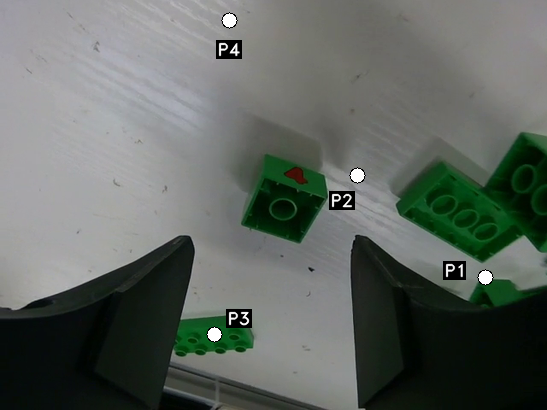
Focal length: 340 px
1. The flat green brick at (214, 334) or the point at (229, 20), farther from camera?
My answer is the flat green brick at (214, 334).
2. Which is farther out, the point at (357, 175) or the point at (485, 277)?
The point at (485, 277) is deeper.
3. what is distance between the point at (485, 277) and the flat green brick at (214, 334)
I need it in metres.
About 0.185 meters.
